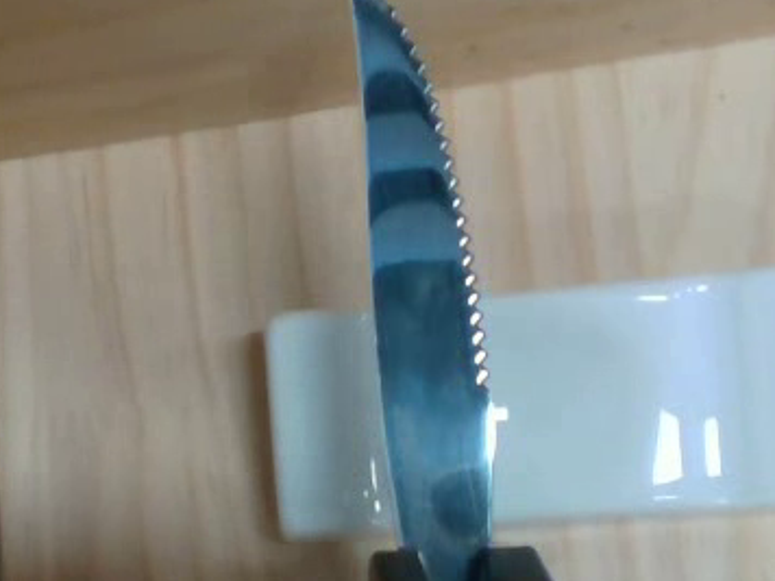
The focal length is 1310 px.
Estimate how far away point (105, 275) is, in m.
0.280
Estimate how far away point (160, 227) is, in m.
0.280
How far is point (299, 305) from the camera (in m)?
0.272
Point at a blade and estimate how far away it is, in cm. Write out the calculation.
Position in the image: (429, 329)
Endpoints: (380, 355), (482, 347)
Size in pixels = sqrt((482 - 380)^2 + (355 - 347)^2) = 102 px
Actual size ≈ 1.5 cm
Distance = focal length * actual size / size in pixels = 1310 * 1.5 / 102 = 19.3 cm
